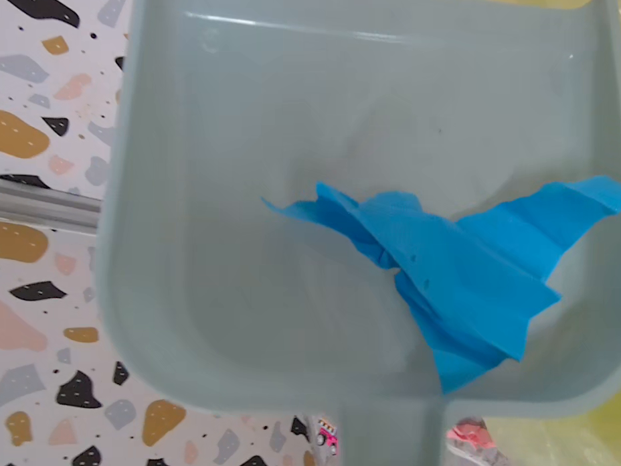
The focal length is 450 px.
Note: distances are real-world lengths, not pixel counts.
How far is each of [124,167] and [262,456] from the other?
0.568 m

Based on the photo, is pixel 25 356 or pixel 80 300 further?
pixel 80 300

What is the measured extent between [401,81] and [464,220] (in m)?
0.044

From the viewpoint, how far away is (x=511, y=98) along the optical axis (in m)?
0.129

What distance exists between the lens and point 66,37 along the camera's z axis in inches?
18.78

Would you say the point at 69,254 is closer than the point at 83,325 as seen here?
No

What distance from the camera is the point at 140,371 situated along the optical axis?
0.303 ft

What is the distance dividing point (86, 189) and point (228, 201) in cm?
55.3

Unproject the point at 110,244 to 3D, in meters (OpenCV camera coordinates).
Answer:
(-0.040, 0.003, 0.100)

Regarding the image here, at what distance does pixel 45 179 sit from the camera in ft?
1.944

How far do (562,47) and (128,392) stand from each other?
556 millimetres

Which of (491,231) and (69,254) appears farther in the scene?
(69,254)

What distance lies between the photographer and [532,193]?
0.394 feet

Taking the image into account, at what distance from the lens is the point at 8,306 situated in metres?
0.538

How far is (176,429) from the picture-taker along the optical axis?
1.828 feet

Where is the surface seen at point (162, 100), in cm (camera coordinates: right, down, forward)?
(-3.6, -3.0, 12.6)

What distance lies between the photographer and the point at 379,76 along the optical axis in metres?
0.133
